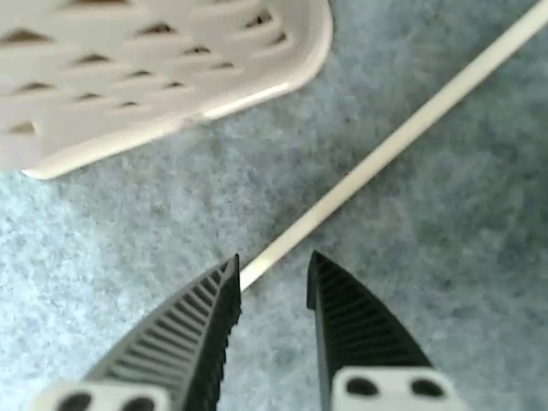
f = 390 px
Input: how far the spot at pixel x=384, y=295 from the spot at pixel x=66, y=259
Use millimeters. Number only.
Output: 130
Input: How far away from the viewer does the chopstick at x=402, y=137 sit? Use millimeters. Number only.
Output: 124
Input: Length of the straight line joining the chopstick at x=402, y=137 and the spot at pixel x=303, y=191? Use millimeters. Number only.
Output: 37
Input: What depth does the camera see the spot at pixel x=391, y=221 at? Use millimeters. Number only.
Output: 129
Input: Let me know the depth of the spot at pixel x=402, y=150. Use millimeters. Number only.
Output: 125
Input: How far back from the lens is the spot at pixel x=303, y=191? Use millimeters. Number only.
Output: 135
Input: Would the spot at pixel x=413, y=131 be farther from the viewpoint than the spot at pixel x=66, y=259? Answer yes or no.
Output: No.
